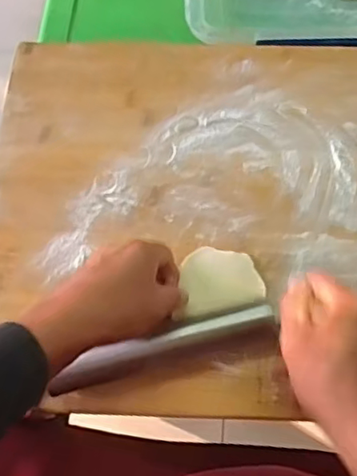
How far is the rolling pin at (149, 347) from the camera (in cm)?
49.5
